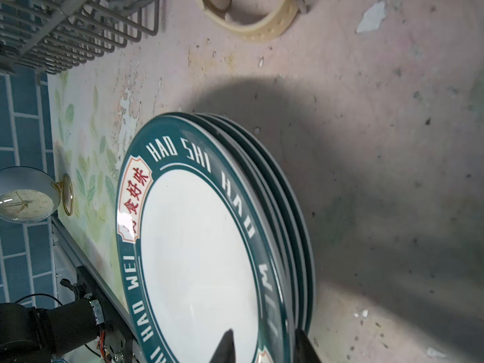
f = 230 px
How far ahead, along the approach direction, is the round white teal-rimmed plate @ <201, 267> from the gripper fingers? Say it as you would aloud. Answer: sixty-three millimetres
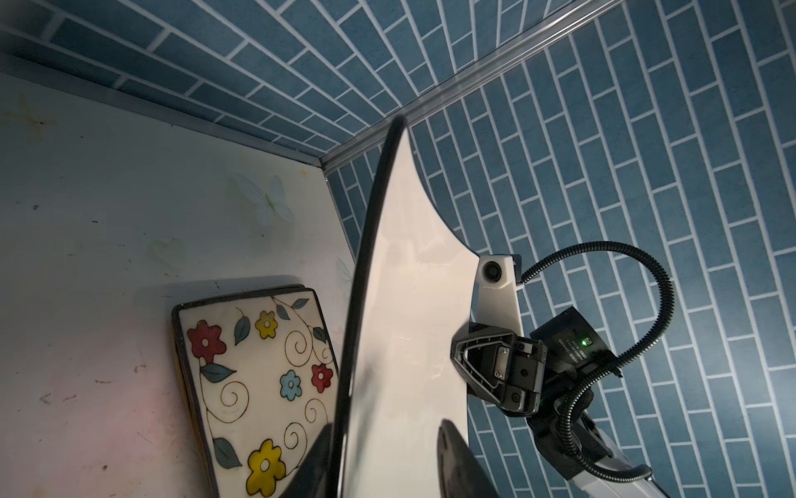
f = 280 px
How far ahead, along the approach direction, is the flowered square plate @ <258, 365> from the gripper fingers? Say it as you would aloud. Answer: one hundred ninety-four millimetres
